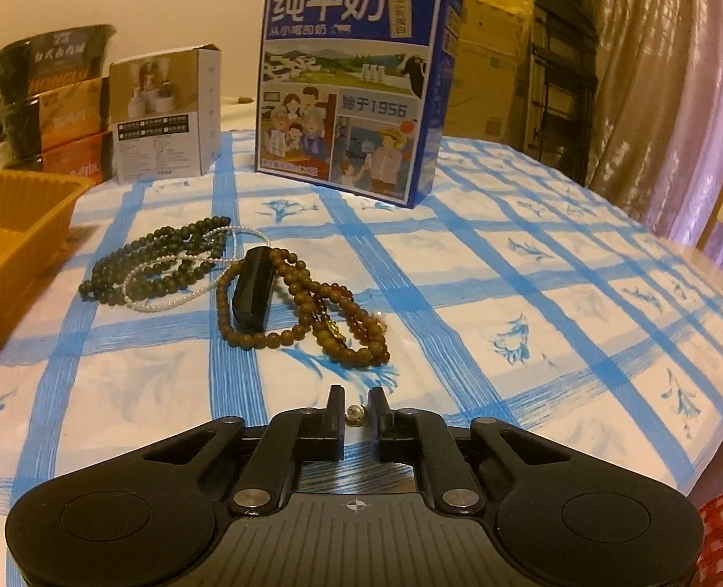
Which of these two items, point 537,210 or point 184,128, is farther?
point 537,210

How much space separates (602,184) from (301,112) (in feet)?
5.290

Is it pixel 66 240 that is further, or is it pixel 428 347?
pixel 66 240

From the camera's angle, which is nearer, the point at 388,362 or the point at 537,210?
the point at 388,362

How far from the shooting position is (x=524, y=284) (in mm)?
286

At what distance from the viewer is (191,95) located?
14.25 inches

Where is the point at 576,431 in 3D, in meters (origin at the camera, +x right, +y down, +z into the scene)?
(0.121, 0.076, 0.162)

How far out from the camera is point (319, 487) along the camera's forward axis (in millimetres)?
130

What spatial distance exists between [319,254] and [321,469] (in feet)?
0.599

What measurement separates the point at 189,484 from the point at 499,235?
37.5cm

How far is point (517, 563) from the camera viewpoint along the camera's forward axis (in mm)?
38

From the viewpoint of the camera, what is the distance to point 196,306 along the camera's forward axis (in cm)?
21.6

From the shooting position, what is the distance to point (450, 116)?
0.809 meters

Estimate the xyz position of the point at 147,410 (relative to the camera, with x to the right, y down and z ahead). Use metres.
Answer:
(-0.106, 0.057, 0.147)

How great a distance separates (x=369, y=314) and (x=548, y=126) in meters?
1.532

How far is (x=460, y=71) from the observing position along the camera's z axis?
0.735 meters

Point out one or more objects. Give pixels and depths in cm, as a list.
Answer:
- small pearl earring (355,414): 16.2 cm

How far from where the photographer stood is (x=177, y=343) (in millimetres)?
188
